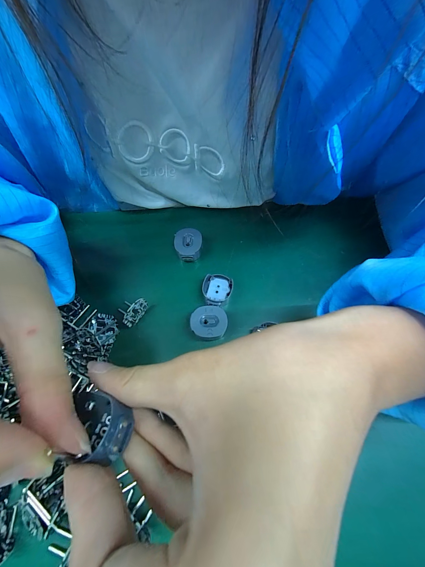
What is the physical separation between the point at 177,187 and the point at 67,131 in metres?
0.089

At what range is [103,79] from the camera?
14.5 cm

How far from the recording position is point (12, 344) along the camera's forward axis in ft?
0.290

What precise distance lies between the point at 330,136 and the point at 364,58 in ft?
0.141

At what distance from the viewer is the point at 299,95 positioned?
10.9 cm

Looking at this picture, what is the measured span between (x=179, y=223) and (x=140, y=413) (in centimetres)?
17.6

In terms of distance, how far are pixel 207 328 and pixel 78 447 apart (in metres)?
0.109

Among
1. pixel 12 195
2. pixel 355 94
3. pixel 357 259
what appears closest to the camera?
pixel 355 94

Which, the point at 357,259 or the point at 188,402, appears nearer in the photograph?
the point at 188,402

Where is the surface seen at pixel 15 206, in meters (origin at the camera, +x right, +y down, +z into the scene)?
(-0.113, -0.044, 0.133)

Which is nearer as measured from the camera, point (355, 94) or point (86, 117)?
point (355, 94)

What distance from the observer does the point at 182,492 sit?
3.09 inches

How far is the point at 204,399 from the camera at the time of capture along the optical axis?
0.077 meters

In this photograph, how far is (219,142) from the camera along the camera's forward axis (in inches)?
6.10

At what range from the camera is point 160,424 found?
0.099 m

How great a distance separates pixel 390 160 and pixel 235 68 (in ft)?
0.414

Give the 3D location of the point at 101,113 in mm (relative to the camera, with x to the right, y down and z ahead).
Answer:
(-76, -116, 161)

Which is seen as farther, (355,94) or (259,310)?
(259,310)

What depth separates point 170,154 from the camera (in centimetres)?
19.1

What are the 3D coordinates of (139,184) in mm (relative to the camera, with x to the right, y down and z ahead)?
(-67, -89, 213)

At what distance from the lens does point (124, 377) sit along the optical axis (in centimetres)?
9.9

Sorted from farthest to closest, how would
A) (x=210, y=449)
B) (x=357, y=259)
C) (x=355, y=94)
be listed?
(x=357, y=259) → (x=355, y=94) → (x=210, y=449)

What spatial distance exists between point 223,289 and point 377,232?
0.153 m
